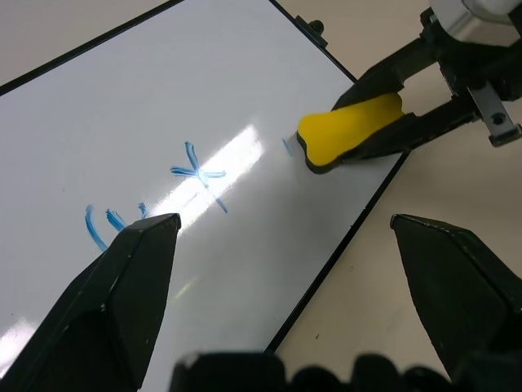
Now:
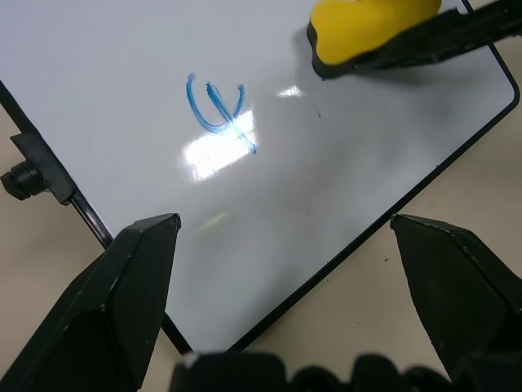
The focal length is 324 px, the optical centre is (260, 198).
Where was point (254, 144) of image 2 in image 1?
hidden
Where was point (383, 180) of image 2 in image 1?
[301, 255]
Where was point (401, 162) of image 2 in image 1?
[315, 232]
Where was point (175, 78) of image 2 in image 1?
[76, 212]
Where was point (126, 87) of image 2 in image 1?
[27, 234]
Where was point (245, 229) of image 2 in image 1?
[169, 343]
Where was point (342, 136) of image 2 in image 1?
[253, 224]
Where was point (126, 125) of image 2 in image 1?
[30, 272]
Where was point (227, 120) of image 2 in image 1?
hidden
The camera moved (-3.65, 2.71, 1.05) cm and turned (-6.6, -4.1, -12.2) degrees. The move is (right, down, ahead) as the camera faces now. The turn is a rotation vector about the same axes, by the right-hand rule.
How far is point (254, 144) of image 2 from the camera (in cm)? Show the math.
Same point in image 1: hidden, so can't triangulate
Estimated depth ≈ 15.9 cm
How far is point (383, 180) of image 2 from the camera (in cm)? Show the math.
Same point in image 1: (301, 255)
Lens distortion: small
Corrected for the turn = (301, 255) rotated by (6.6, 4.1, 12.2) degrees = (315, 228)
Shift in x = 315 - 383 = -68 px
Pixels from centre = 315 - 260 = 55 px
Depth = (focal length · move right - pixels from centre · move ahead) / shift = (324 · (-3.65) - 55 · 1.05) / (-68) = (-1182.6 - 57.75) / (-68) = -1240.35 / (-68) = 18.2 cm
